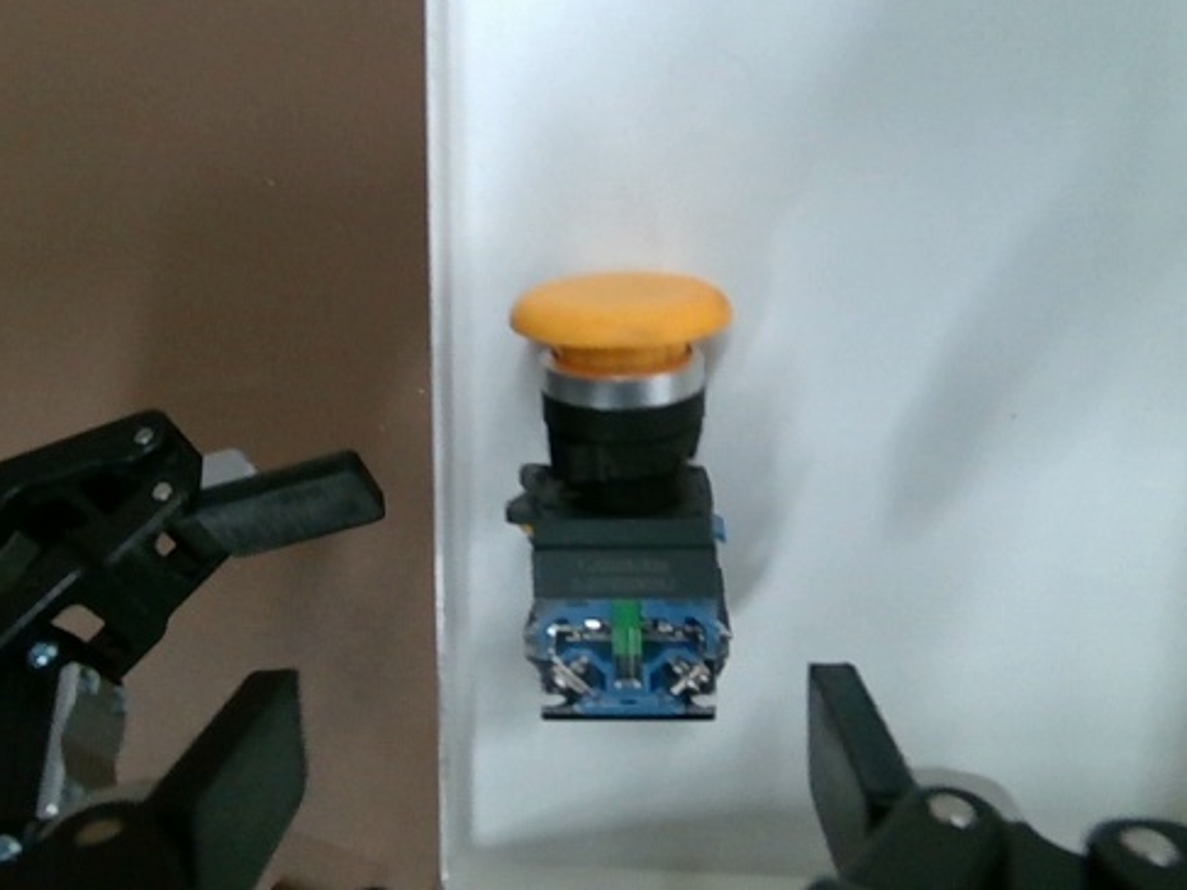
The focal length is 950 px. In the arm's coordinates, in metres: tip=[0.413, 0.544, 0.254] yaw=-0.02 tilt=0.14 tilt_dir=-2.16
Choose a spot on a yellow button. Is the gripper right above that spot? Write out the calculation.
Yellow button: pixel (617, 488)
Going straight down, the gripper lands at: (603, 470)
Error right in the image ≈ 0.004 m
Error up in the image ≈ -0.006 m
Image right, in the arm's axes = (cos(yaw), sin(yaw)) = (cos(-0.02), sin(-0.02)) = (1.000, -0.020)
Image up, in the arm's axes = (-sin(yaw), cos(yaw)) = (0.020, 1.000)
Move = error right * image right + error up * image up = 0.004 * (1.000, -0.020) + (-0.006) * (0.020, 1.000) = (0.004, -0.006) m
Target = tip + move = (0.413, 0.544) + (0.004, -0.006) = (0.417, 0.538) m
Distance to move = sqrt(0.004^2 + (-0.006)^2) = 0.007 m
Lined up (within 0.02 m)? 0.007 < 0.02, so yes
